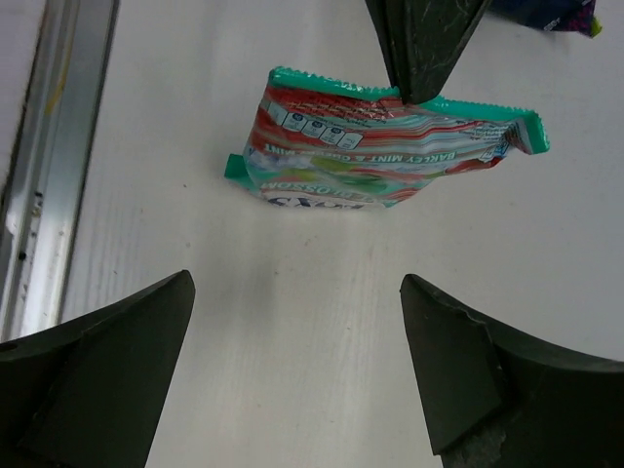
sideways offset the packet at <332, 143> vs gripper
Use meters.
right 0.015
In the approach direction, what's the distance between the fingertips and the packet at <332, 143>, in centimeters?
6.1
